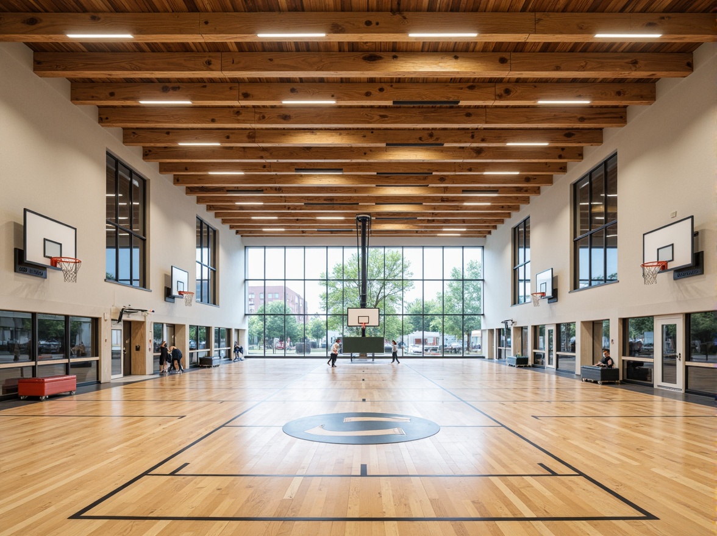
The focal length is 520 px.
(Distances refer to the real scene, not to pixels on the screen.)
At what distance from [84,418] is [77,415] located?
1.20 feet

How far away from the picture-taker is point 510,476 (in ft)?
17.6

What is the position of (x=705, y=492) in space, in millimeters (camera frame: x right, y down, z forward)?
(3219, 2083, 4793)

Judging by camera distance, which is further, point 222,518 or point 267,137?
point 267,137

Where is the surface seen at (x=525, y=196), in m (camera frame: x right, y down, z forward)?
(7.23, -3.11, 22.42)

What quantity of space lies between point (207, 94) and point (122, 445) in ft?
27.9

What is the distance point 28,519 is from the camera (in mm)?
4137

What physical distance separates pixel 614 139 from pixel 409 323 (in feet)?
63.7

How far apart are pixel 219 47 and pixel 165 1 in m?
1.67

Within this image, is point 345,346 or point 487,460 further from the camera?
point 345,346

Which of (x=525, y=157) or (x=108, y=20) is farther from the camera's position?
(x=525, y=157)

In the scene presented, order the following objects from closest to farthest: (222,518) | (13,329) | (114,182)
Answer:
(222,518)
(13,329)
(114,182)

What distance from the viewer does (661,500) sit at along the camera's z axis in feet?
15.1

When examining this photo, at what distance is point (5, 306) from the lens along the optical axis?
1047 cm

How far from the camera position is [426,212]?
25.2m

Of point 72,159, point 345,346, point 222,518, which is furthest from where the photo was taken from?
point 345,346

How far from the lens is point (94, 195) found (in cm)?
1441

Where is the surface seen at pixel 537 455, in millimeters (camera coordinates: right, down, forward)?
(2162, 2265, 6246)

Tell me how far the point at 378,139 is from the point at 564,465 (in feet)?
37.4

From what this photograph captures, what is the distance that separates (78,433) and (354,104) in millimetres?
8914

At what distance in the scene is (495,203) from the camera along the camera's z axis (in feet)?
75.3

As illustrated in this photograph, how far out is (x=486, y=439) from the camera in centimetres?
716

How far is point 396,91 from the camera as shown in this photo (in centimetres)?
1215
